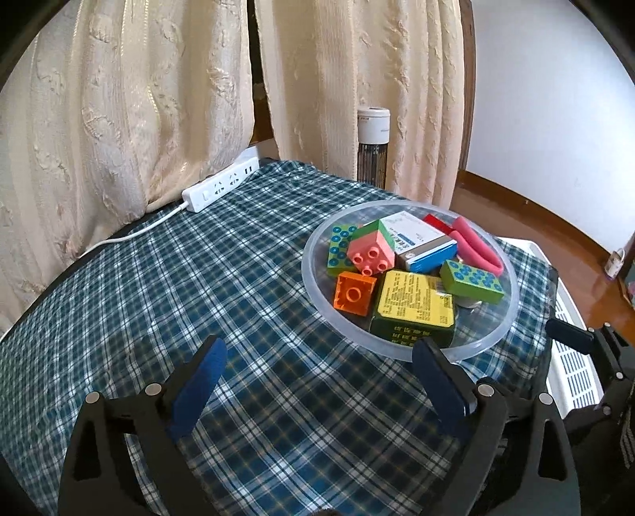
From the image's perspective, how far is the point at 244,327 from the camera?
0.22 meters

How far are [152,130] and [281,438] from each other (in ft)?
1.64

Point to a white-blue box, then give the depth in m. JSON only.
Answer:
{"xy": [421, 244], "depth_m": 0.228}

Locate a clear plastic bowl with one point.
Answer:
(314,286)

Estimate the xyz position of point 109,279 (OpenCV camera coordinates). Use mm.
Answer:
(-336, 17, 285)

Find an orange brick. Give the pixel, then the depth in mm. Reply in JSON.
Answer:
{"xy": [354, 293], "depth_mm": 212}

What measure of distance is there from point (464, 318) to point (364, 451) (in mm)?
153

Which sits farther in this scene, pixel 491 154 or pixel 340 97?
pixel 491 154

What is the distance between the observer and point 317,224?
328mm

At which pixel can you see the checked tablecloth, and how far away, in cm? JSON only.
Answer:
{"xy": [199, 278], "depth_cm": 27.2}

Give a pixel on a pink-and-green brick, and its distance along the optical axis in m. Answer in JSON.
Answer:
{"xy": [371, 250], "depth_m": 0.201}

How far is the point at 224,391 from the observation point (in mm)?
171

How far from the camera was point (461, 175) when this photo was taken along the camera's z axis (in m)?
2.10

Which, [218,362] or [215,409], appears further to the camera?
[215,409]

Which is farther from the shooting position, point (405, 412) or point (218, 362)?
point (405, 412)

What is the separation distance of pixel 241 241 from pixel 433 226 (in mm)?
246

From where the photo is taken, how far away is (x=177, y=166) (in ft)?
1.35

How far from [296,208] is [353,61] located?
38.7cm

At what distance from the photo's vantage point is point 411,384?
166mm

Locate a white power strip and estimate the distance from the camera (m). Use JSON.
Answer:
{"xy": [220, 189], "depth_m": 0.430}

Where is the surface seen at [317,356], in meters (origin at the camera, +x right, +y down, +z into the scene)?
(-0.001, 0.072, 0.193)

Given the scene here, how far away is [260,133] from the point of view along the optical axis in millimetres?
545

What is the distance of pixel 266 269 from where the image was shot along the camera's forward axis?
27.2 cm
